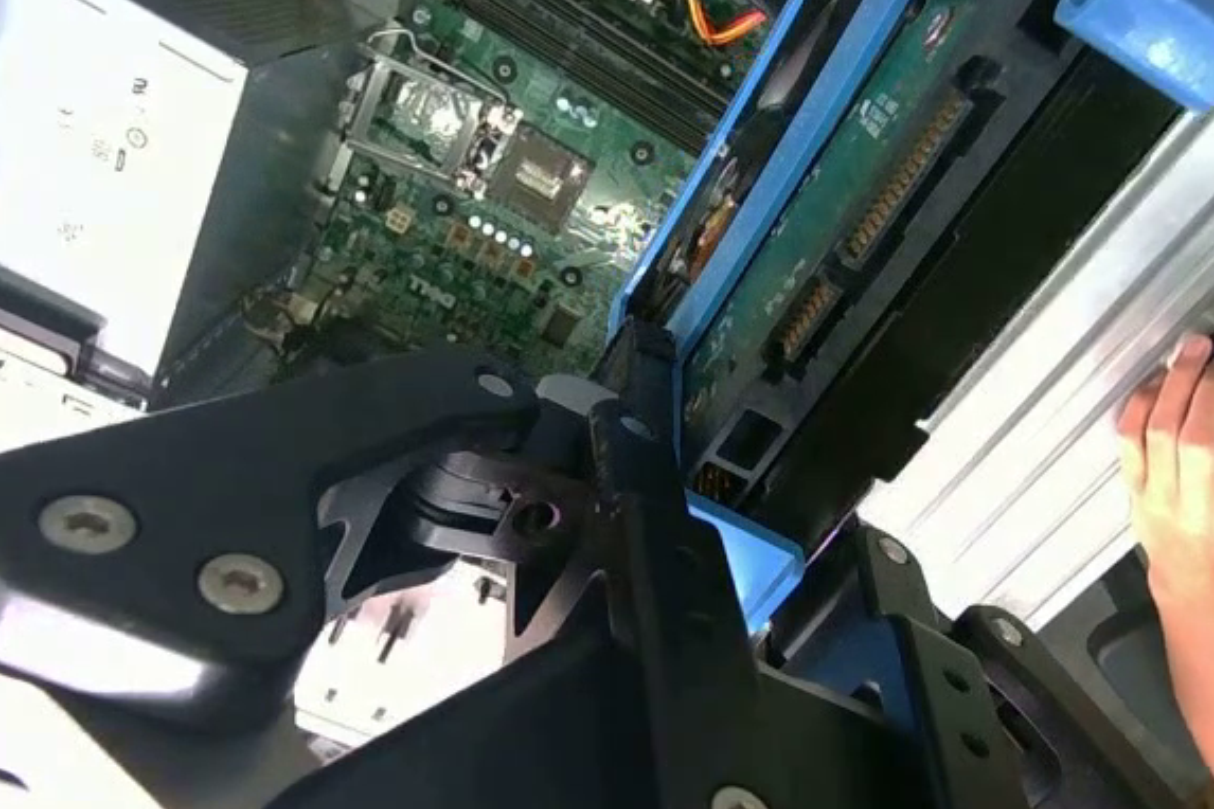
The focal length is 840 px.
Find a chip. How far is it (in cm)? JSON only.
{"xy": [543, 176], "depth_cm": 42.0}
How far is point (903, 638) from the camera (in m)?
0.101
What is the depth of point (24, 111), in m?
0.274
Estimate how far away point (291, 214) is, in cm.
40.4
